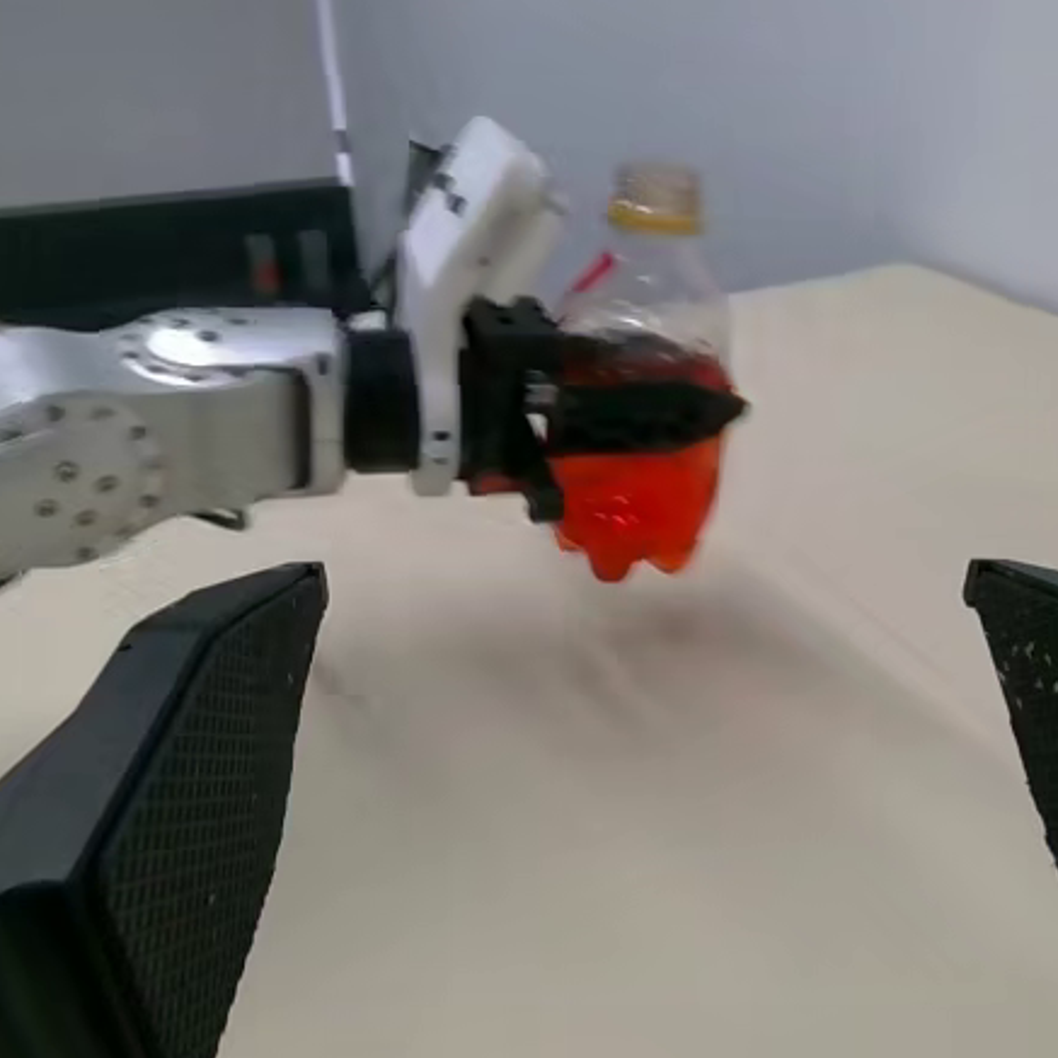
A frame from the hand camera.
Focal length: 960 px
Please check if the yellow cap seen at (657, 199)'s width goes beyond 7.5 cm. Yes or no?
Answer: no
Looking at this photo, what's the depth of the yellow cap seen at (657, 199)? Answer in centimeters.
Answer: 33.3 cm
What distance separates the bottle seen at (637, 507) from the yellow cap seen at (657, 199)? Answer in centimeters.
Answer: 10.8 cm
